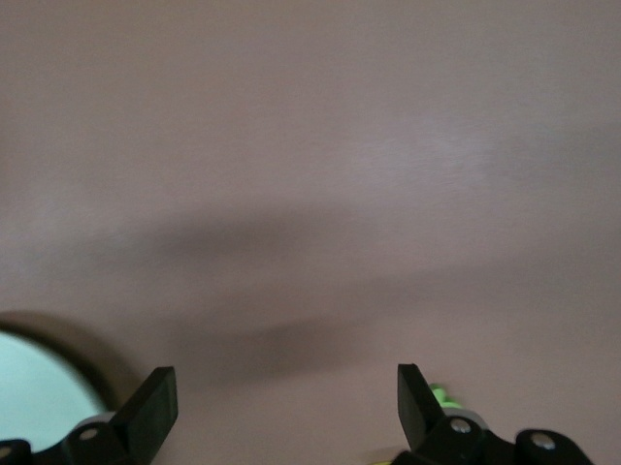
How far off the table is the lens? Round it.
0.25 m
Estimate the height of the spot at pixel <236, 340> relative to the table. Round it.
0.00 m
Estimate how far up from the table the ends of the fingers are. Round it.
0.09 m
